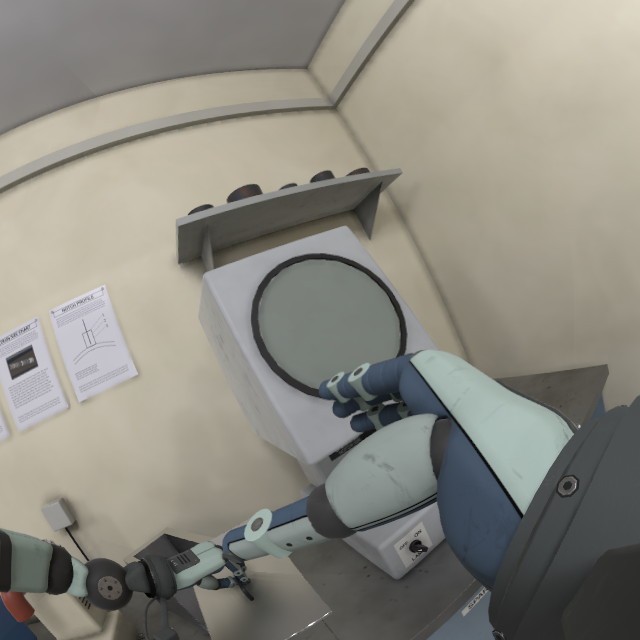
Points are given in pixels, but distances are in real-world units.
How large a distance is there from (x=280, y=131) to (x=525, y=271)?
1117 millimetres

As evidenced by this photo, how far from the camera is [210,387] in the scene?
916 mm

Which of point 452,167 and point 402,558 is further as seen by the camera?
point 452,167

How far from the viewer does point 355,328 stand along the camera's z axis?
57.9cm

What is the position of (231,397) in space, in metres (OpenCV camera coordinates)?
(-0.267, 0.234, 0.935)

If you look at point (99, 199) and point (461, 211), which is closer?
point (99, 199)

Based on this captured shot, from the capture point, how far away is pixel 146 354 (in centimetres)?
85.8

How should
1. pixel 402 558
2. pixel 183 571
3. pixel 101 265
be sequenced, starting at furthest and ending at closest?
pixel 101 265, pixel 402 558, pixel 183 571

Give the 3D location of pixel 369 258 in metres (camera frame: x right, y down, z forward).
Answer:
(0.104, -0.130, 0.669)

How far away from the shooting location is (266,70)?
127.1 cm

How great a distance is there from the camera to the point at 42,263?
757 millimetres

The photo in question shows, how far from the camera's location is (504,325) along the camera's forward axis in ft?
3.695

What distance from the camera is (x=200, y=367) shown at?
916 millimetres

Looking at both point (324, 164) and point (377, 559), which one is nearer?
point (377, 559)

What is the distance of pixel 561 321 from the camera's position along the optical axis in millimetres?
904

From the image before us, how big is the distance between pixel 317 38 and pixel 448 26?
73.3 cm

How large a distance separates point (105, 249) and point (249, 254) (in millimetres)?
486

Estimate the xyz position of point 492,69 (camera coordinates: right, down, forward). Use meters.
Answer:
(0.554, -0.804, 0.715)

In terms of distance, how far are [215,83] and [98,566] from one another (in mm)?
1644

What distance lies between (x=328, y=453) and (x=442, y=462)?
0.443m

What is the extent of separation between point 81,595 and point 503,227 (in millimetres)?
1350

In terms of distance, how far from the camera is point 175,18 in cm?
75.2

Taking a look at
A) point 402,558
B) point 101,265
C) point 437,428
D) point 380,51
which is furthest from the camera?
point 380,51
